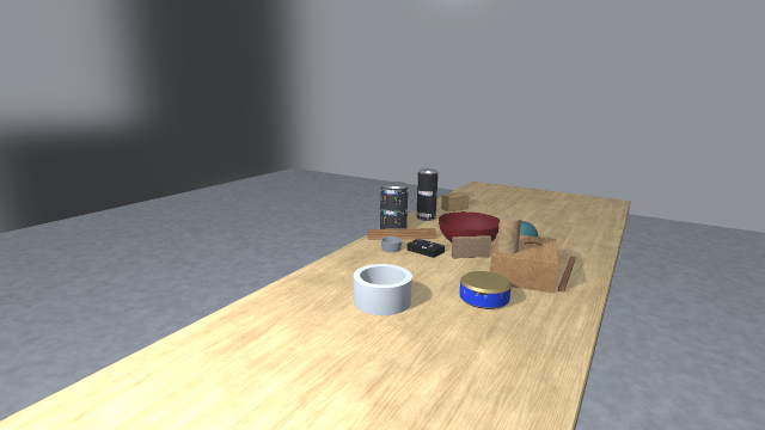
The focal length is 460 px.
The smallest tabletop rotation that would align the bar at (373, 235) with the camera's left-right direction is 6 degrees.
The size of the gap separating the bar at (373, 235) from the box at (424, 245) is 4.3 cm.
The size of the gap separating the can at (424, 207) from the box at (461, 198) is 7.3 cm.
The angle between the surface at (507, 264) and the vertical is 0 degrees.
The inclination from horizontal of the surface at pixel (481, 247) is 90 degrees.
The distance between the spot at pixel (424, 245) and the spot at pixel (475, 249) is 10.7 cm.
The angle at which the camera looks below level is 16 degrees.
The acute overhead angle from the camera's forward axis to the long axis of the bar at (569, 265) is 28 degrees.
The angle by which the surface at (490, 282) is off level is 0 degrees.
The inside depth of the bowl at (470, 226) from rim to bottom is 4.6 cm.
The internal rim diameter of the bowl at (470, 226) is 14.1 cm.
